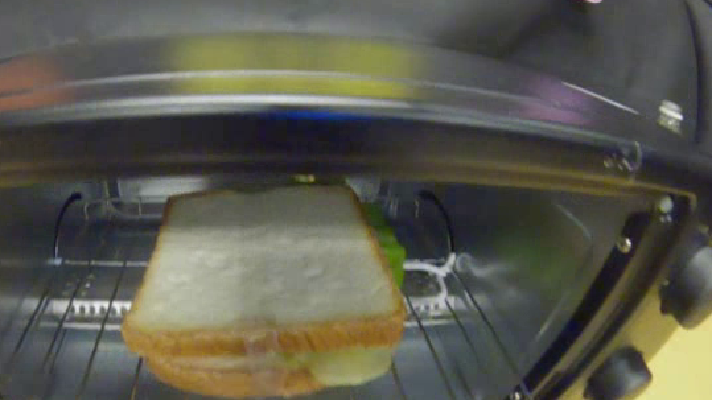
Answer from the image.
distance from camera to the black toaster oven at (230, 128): 7.2 cm.
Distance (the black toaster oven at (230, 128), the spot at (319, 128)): 1.6 cm.
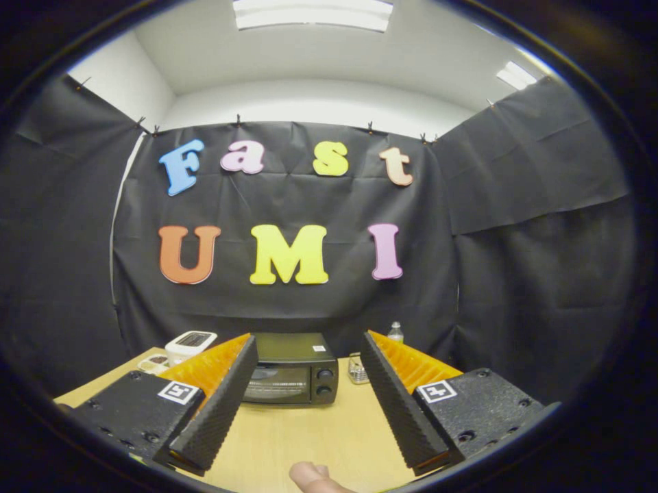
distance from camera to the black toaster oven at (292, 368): 43.5 cm.
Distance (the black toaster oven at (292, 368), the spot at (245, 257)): 68.7 cm.
